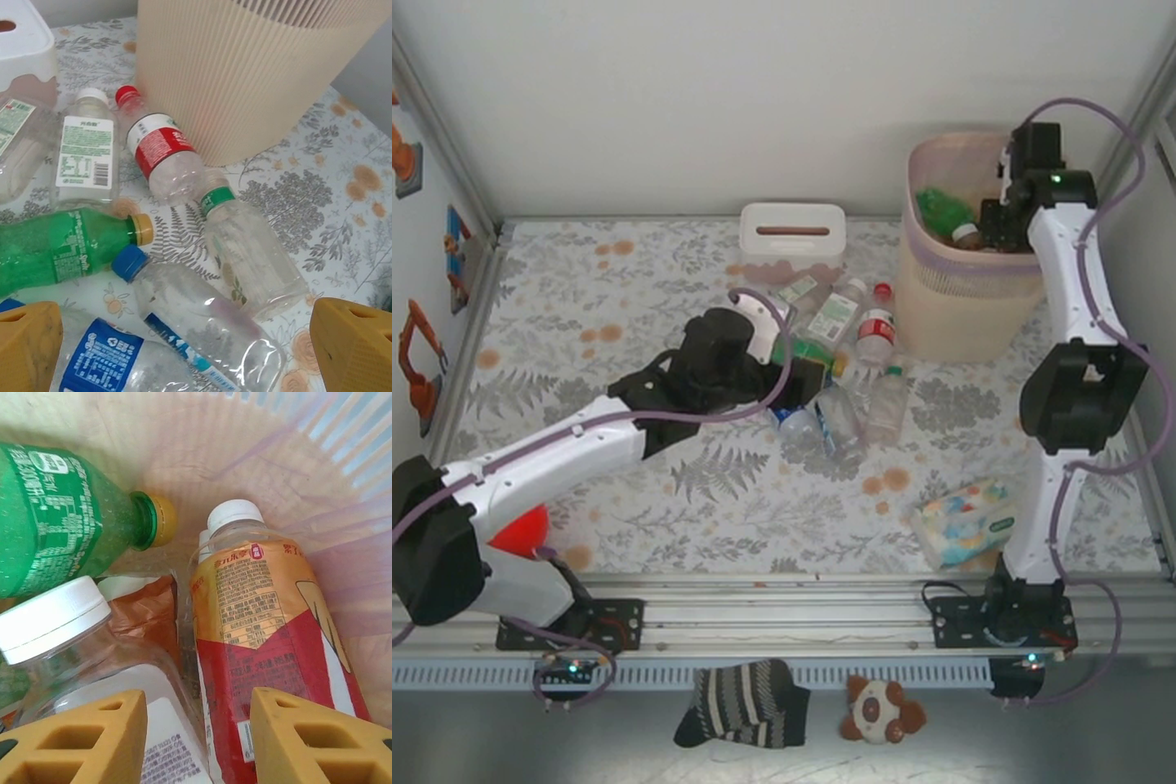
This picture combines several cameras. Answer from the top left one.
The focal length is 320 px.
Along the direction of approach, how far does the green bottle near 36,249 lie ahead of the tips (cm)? ~13.8 cm
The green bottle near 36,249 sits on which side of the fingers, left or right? Left
